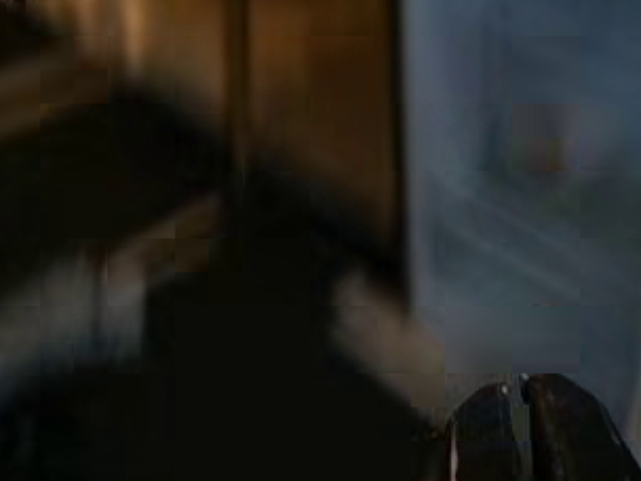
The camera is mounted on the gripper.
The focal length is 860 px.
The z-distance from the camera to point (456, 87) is 79 cm.
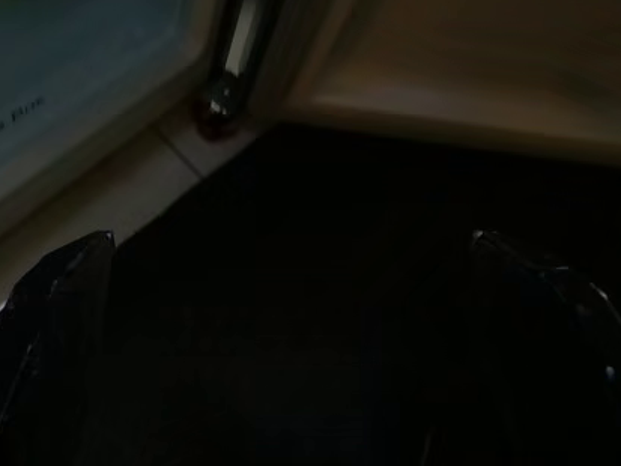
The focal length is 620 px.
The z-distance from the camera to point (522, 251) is 10 cm.
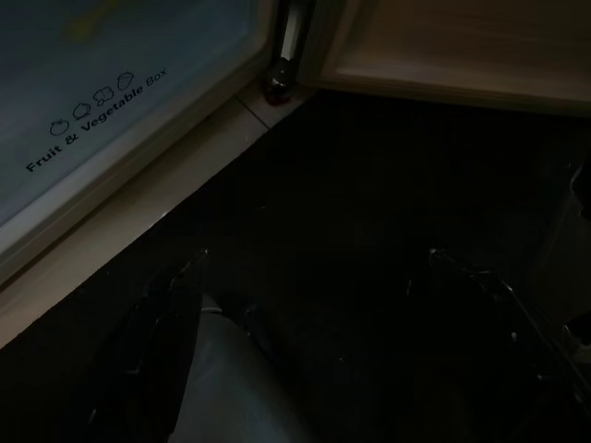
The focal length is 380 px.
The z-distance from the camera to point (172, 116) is 40 cm.
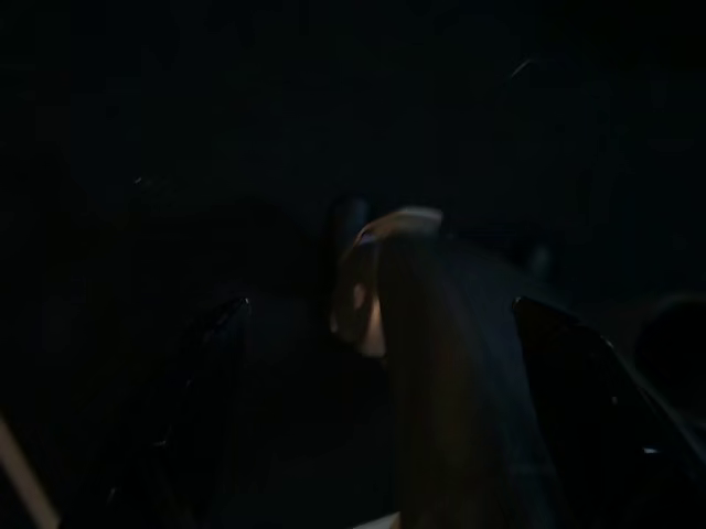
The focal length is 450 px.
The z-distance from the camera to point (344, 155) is 57 cm.
